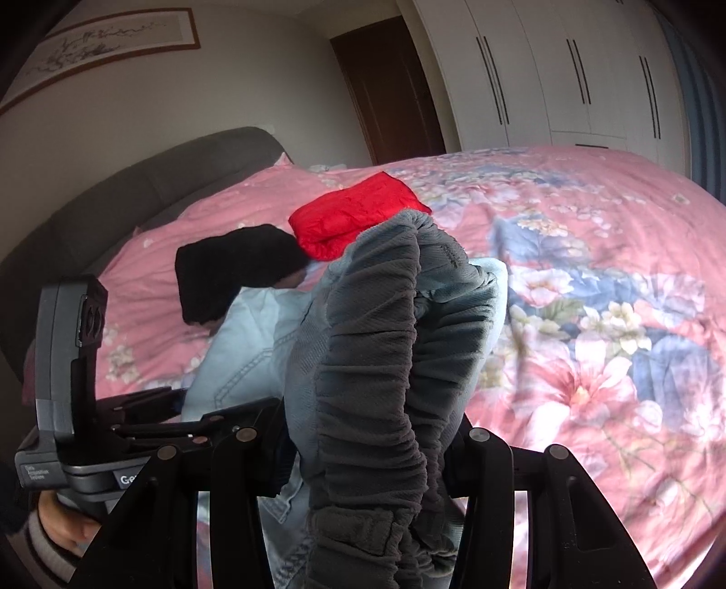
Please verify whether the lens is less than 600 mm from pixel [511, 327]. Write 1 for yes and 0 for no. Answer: 1
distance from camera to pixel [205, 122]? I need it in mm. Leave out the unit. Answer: 1276
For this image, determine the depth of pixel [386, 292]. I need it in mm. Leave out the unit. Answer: 74
